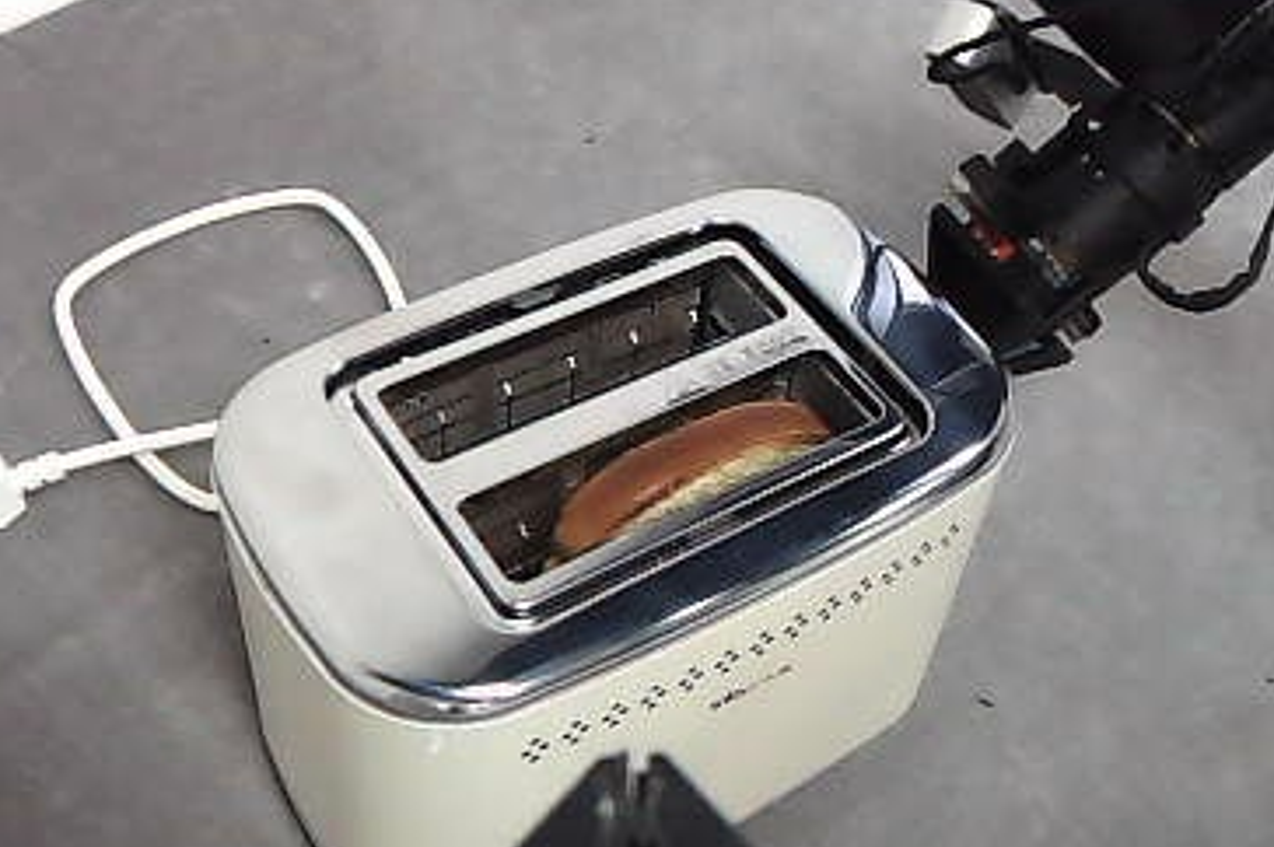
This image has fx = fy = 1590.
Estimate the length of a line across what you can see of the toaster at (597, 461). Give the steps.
Actual size: about 21.0 cm
Endpoints: (522, 264), (733, 816)
Size in pixels = sqrt((733 - 522)^2 + (816 - 264)^2) = 591 px
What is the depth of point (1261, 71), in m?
0.574
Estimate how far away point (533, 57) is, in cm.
91.7
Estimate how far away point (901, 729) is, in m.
0.644
